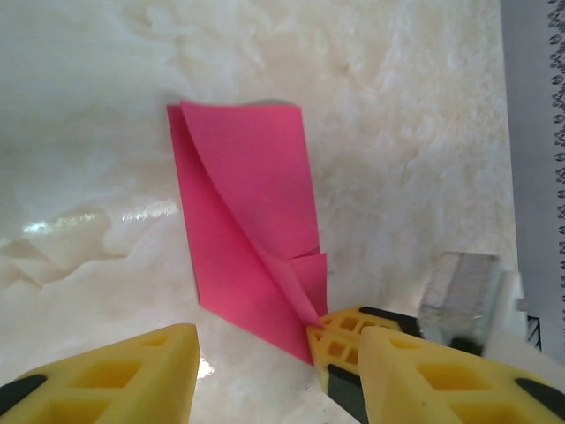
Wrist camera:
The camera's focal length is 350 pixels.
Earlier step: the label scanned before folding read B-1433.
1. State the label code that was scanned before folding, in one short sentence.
The scanned label code was B-1433.
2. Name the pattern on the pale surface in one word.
Marbled
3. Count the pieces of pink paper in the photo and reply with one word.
One
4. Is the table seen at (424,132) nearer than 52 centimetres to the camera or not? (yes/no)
yes
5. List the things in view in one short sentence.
There is a folded pink sheet on a pale glossy surface, yellow and black gripper fingers, and a grey strip with a dark looped edge at the right.
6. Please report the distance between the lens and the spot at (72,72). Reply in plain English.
The spot at (72,72) sits 14.2 centimetres from the camera.
